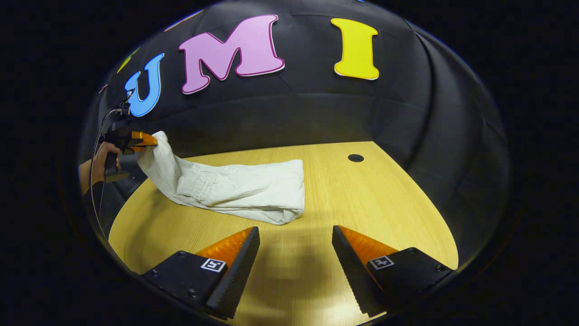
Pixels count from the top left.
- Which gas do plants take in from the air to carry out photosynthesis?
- Plants take in carbon dioxide for photosynthesis.
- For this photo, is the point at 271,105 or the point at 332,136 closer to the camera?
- The point at 271,105.
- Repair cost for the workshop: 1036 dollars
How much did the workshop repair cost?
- 1036 dollars
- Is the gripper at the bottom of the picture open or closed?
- It is open.
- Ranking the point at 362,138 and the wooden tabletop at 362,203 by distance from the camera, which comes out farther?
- The point at 362,138.
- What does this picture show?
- A fisheye view shows an open gripper over a wooden table, where a second gripper held by a hand is lifting one end of a pale cloth item, with colourful letters on the dark wall behind.
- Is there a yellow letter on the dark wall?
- Yes, there is a yellow letter I on the wall.
